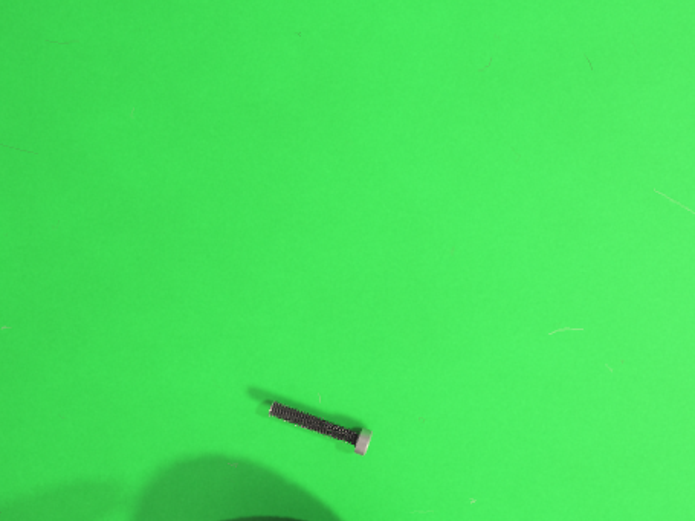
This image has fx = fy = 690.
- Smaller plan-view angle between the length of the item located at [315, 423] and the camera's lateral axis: 17 deg
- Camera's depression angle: 69 deg
